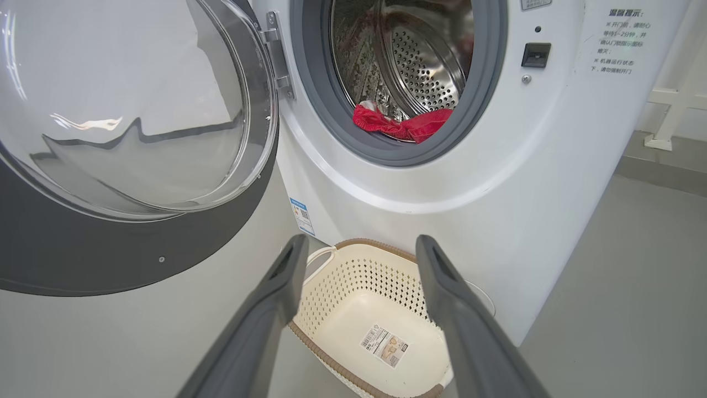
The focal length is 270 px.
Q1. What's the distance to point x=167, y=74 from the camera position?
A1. Looks like 38.8 cm.

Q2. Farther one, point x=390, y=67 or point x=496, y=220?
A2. I'd go with point x=390, y=67.

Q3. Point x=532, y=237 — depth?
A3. Around 34.9 cm.

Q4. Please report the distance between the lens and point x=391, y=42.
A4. The camera is 73.1 cm from point x=391, y=42.

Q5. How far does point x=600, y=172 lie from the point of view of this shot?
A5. 26.4 cm from the camera.

